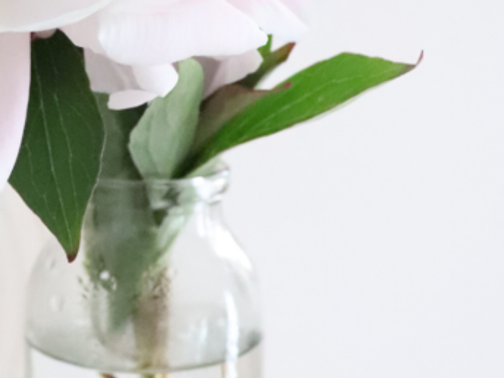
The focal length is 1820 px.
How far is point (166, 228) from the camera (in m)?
0.454
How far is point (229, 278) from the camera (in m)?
0.472
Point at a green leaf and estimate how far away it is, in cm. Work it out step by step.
Pixel: (299, 100)
Edges: (196, 155), (409, 62)
Size in the image = √((409 - 196)² + (155 - 62)²) = 232 px
True size ≈ 5.6 cm
Distance from the camera = focal length · true size / size in the image = 1820 · 5.6 / 232 = 43.9 cm
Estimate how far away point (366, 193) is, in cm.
69.1
